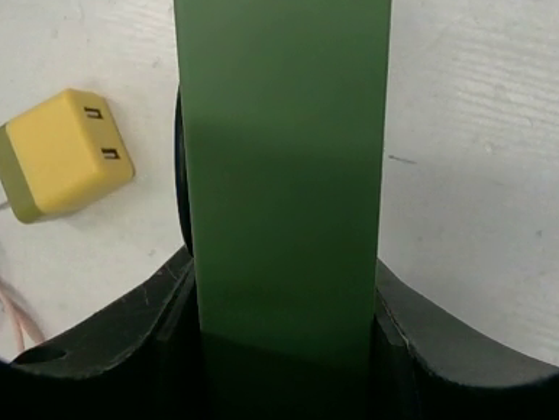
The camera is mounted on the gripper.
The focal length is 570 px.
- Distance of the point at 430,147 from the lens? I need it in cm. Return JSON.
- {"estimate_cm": 19.9}
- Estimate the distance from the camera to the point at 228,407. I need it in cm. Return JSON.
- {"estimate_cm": 9.6}
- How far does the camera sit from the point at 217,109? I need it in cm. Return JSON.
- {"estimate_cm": 7.7}
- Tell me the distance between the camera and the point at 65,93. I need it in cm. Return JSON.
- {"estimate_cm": 21.6}
